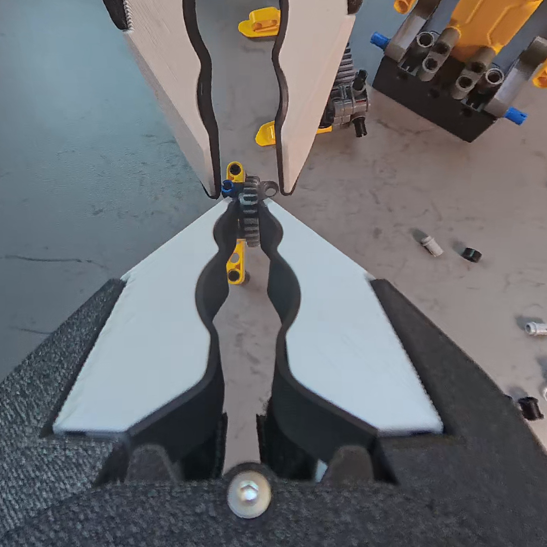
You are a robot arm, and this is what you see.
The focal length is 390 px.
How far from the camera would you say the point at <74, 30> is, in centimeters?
20.5 cm.
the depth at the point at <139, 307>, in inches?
3.4 in.
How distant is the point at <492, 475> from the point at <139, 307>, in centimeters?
7.0 cm.
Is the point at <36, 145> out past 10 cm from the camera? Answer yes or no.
Yes.
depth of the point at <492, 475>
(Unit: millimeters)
62 mm.
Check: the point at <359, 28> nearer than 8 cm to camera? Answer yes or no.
No.
